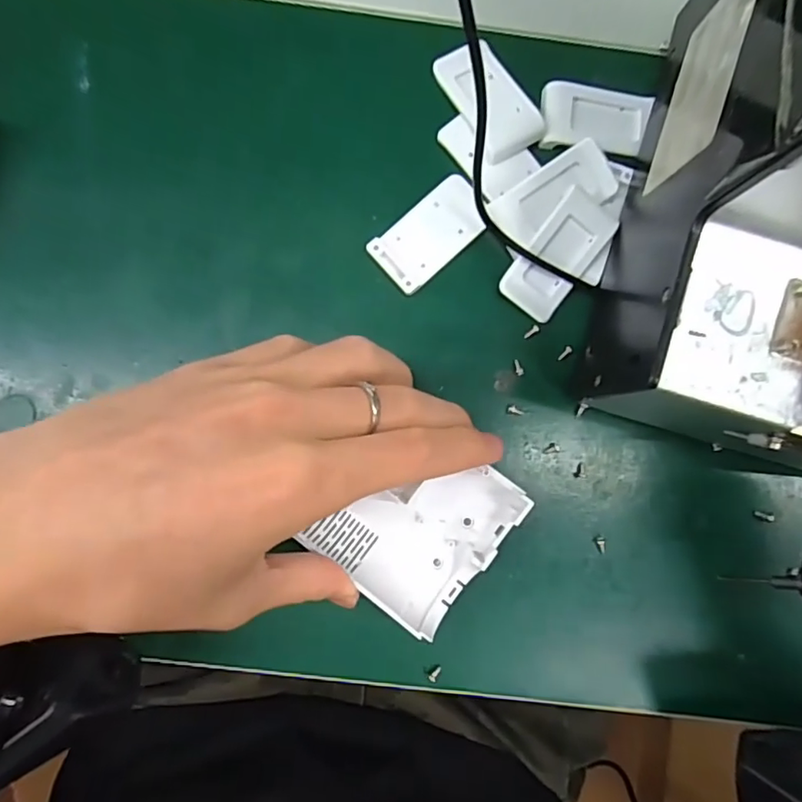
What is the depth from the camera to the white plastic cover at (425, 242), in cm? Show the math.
Opposite edges: (379, 266), (471, 188)
Real size parallel to the image plane ≈ 5.3 cm
Apparent size = √((471 − 379)² + (266 − 188)²) = 121 px
Focal length ≈ 560 px
Distance = focal length × real size ÷ apparent size = 560 × 5.3 ÷ 121 = 24.5 cm
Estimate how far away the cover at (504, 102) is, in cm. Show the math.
Opposite edges: (458, 47), (523, 150)
Real size parallel to the image plane ≈ 5.4 cm
Apparent size = √((523 − 458)² + (150 − 47)²) = 122 px
Distance = focal length × real size ÷ apparent size = 560 × 5.4 ÷ 122 = 24.8 cm
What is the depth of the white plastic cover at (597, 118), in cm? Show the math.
Opposite edges: (541, 112), (647, 122)
Real size parallel to the image plane ≈ 4.8 cm
Apparent size = √((647 − 541)² + (122 − 112)²) = 106 px
Distance = focal length × real size ÷ apparent size = 560 × 4.8 ÷ 106 = 25.4 cm
